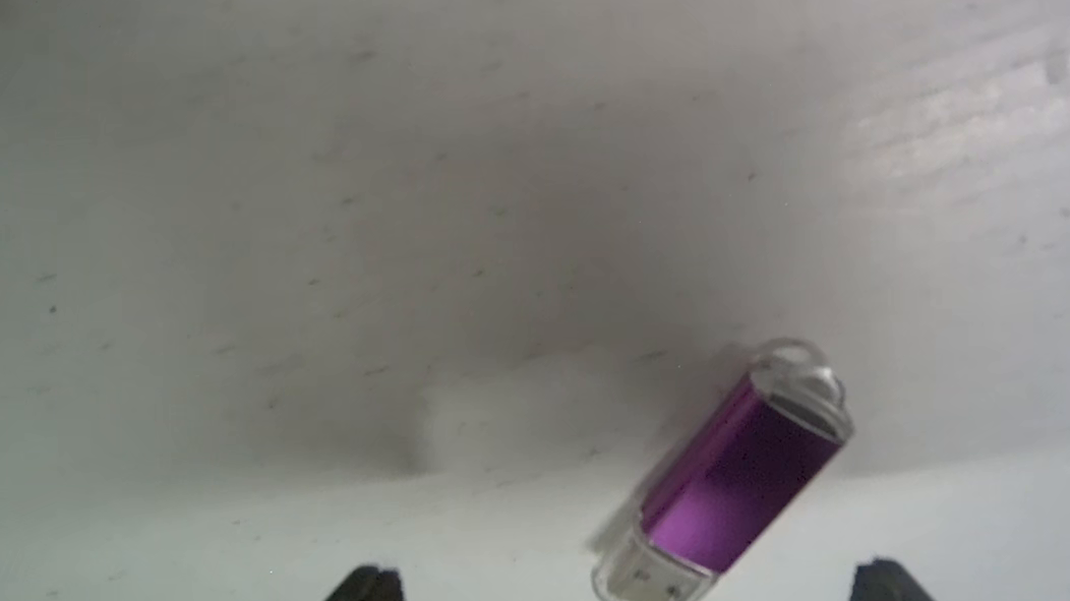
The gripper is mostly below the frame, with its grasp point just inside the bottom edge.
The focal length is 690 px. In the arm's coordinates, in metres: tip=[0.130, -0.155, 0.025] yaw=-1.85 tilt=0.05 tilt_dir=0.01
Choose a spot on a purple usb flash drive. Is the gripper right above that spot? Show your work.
Purple usb flash drive: at (723, 484)
Where the gripper would land: (636, 501)
Offset right in the image ≈ 0.013 m
Offset up in the image ≈ 0.007 m
Image right, in the arm's axes = (cos(yaw), sin(yaw)) = (cos(-1.85), sin(-1.85)) = (-0.276, -0.961)
Image up, in the arm's axes = (-sin(yaw), cos(yaw)) = (0.961, -0.276)
Move = offset right × image right + offset up × image up = 0.013 × (-0.276, -0.961) + 0.007 × (0.961, -0.276) = (0.003, -0.014) m
Goal = tip + move = (0.130, -0.155) + (0.003, -0.014) = (0.133, -0.169) m
Distance to move = √(0.003² + (-0.014)²) = 0.014 m
Lined up (within 0.02 m)? 0.014 < 0.02, so yes
